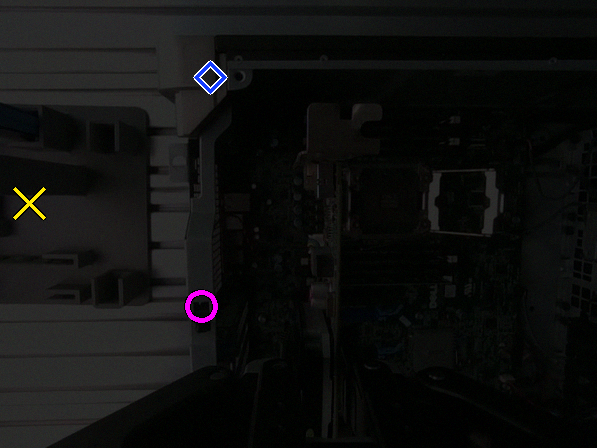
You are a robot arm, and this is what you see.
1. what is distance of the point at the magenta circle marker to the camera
9.0 inches
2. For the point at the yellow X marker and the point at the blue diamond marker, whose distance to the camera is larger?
the point at the yellow X marker
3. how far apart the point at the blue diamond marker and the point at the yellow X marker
11.4 inches
